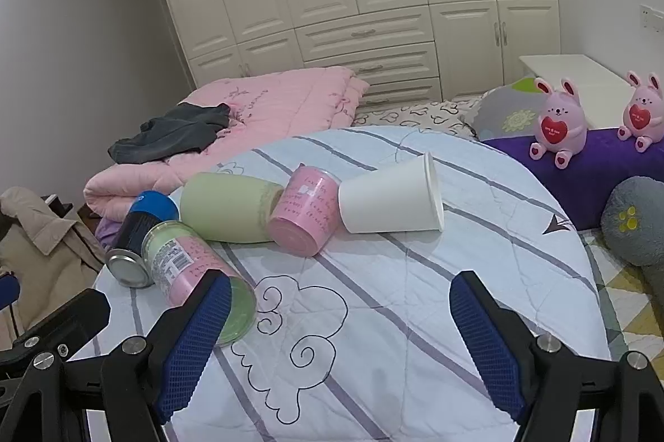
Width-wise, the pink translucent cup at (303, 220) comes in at 6.0 centimetres.
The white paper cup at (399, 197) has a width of 5.8 centimetres.
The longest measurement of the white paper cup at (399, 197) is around 9.1 centimetres.
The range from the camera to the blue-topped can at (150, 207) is 37.5 centimetres.
